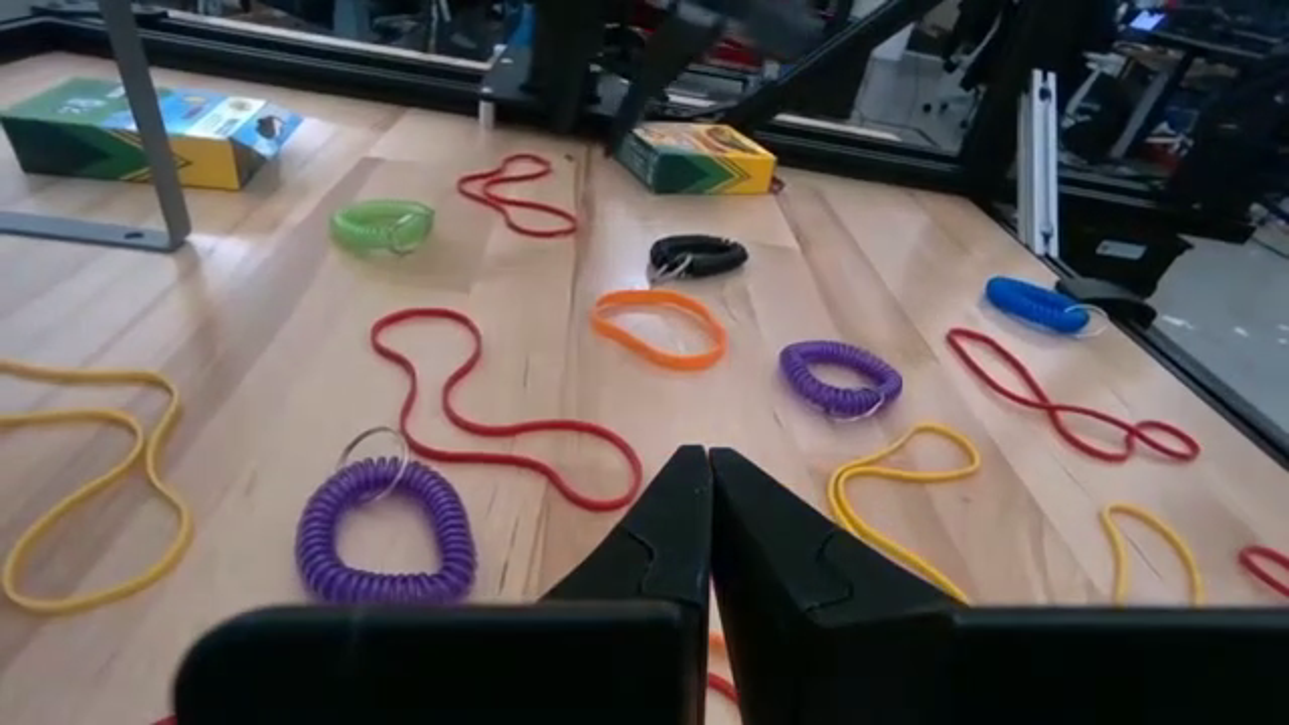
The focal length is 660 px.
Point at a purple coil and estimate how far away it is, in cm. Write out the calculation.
Location: (842, 401)
Endpoints: (791, 345), (883, 406)
Size in the image = √((883 − 791)² + (406 − 345)²) = 110 px
Actual size ≈ 4.8 cm
Distance from the camera = focal length × actual size / size in the image = 660 × 4.8 / 110 = 28.8 cm
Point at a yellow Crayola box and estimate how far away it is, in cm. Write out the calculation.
Location: (687, 158)
Endpoints: (619, 159), (774, 159)
Size in the image = 774 − 619 = 155 px
Actual size ≈ 11.0 cm
Distance from the camera = focal length × actual size / size in the image = 660 × 11.0 / 155 = 46.8 cm
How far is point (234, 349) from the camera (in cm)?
24.1
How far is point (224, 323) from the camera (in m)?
0.252
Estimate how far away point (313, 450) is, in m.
0.208
